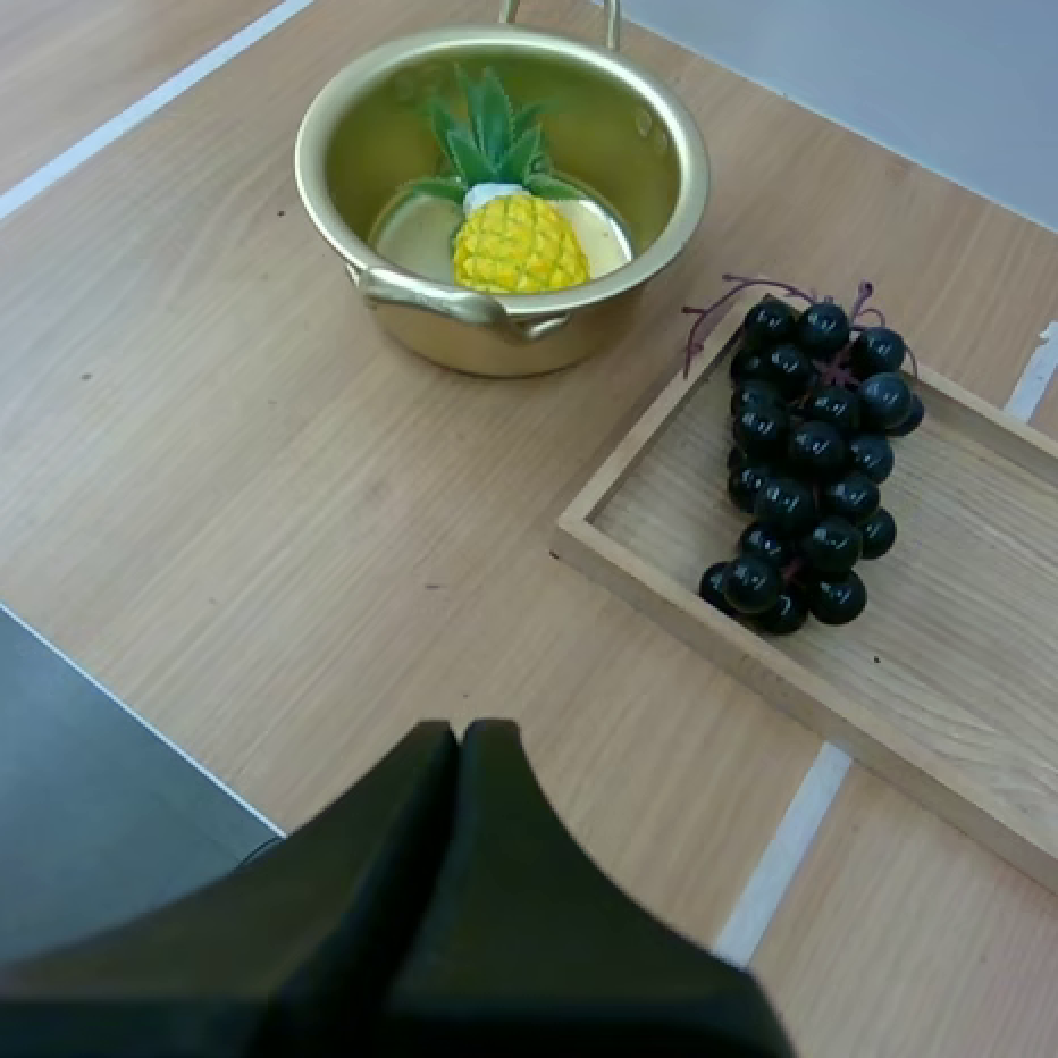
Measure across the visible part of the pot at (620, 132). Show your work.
Actual span ≈ 15.9 cm
Edges: (422, 32), (603, 344)
Apparent span = sqrt((603 - 422)^2 + (344 - 32)^2) = 361 px
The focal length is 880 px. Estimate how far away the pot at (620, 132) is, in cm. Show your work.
Depth = focal length * actual span / apparent span = 880 * 15.9 / 361 = 38.8 cm
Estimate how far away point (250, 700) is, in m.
0.317
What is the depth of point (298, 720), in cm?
31.5
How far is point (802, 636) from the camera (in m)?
0.334
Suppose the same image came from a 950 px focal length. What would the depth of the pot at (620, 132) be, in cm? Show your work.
Depth = focal length * actual span / apparent span = 950 * 15.9 / 361 = 41.8 cm
